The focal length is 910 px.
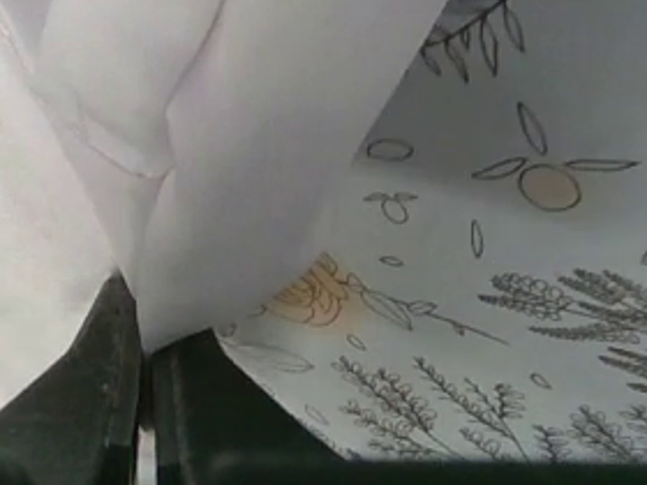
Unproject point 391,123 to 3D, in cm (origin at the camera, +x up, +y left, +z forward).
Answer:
(1.9, -1.1, 15.0)

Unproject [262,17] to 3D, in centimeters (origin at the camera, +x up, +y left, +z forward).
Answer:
(2.9, 0.8, 11.6)

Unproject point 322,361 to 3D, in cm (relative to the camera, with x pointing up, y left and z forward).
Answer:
(-2.6, 0.1, 20.9)

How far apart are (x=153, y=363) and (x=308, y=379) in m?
0.114

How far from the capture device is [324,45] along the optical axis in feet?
0.382

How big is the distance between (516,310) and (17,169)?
0.094m

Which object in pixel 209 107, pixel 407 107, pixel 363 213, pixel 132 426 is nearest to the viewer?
pixel 132 426

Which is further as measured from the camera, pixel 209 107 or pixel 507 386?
pixel 507 386

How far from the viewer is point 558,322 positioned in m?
0.168

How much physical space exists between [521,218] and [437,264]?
22 millimetres

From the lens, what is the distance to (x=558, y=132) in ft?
0.455

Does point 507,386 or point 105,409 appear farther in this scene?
point 507,386

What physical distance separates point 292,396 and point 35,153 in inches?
3.78

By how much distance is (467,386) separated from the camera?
0.632 ft

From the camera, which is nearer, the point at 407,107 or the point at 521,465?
the point at 521,465

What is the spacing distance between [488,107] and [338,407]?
0.101m

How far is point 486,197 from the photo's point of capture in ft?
0.504

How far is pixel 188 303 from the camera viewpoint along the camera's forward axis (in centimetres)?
12.9

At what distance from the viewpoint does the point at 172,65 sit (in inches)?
5.15

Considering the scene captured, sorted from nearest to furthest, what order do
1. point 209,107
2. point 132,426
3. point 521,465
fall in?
point 521,465, point 132,426, point 209,107

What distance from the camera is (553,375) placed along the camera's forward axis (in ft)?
0.587

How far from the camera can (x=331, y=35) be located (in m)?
0.116

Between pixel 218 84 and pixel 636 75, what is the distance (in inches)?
2.17
